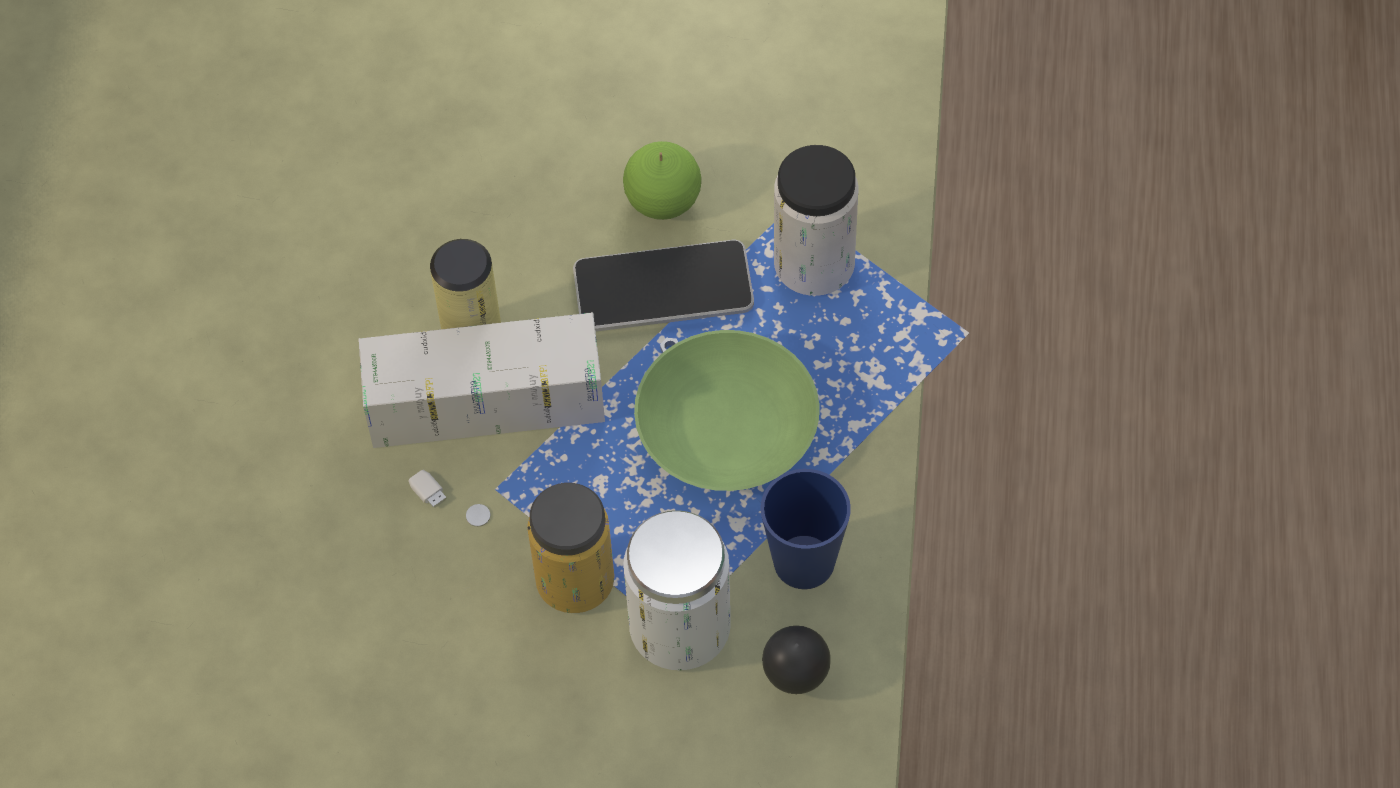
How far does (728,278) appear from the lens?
8.563ft

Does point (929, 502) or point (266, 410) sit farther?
point (929, 502)

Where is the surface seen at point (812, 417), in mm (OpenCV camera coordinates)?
(98, 20, 2514)

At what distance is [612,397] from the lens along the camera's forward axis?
100.79 inches

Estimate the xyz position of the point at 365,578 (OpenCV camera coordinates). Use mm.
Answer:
(-286, 158, 2476)

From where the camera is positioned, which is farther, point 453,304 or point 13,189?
point 13,189

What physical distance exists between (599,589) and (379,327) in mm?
348

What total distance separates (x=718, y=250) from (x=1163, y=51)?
3.999 feet

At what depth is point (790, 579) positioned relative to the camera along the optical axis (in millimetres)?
2448

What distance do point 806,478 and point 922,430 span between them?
99.3 cm

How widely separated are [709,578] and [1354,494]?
4.162 feet

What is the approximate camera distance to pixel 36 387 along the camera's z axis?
2.577 meters

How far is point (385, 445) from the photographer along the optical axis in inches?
99.87

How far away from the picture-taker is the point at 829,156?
251.1 cm

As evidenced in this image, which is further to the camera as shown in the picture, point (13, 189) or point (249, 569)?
point (13, 189)

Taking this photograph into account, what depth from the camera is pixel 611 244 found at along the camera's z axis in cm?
264.1

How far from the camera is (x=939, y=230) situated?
353.2 cm
